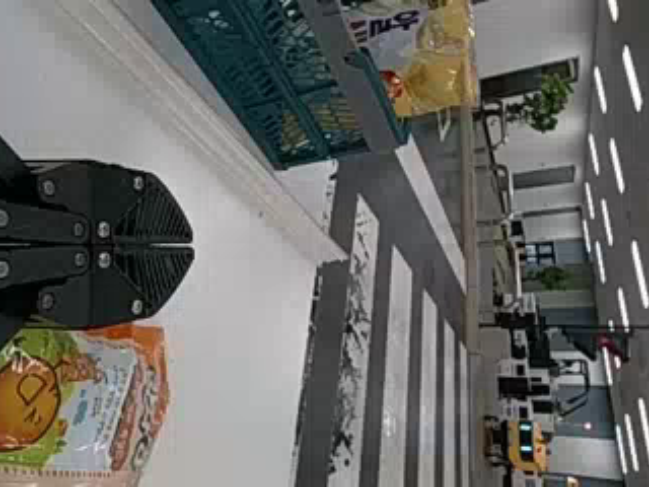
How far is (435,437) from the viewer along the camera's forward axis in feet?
13.219

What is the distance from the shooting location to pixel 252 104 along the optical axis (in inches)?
18.06

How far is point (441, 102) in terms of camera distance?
17.11 inches

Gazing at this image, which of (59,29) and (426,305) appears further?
(426,305)

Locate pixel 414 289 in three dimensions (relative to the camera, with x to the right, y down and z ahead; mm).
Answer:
(800, 404, 3897)

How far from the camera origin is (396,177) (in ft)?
12.132

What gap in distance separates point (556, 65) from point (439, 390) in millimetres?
7107

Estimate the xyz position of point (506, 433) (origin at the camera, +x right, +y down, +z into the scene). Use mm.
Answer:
(2516, 2631, 6050)

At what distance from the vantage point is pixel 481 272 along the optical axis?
7.238 metres

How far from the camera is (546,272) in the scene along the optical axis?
10347mm

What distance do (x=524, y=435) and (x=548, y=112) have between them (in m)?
5.529

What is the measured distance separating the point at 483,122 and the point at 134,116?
9257 millimetres

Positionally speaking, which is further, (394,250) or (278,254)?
(394,250)

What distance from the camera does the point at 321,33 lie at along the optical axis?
36.8 cm

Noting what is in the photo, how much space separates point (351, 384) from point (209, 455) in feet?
7.252

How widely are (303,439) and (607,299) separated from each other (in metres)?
9.970

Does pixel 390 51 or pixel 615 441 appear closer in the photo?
pixel 390 51

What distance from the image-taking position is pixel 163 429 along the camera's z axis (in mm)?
345

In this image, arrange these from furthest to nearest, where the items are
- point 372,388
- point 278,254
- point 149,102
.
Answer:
point 372,388 > point 278,254 > point 149,102

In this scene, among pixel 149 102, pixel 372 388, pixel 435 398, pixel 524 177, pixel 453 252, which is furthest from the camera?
pixel 524 177

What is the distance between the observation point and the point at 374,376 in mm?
2811

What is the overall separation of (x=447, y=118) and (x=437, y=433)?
4.365 meters

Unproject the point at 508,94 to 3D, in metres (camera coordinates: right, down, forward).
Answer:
(3.636, -2.956, 8.632)
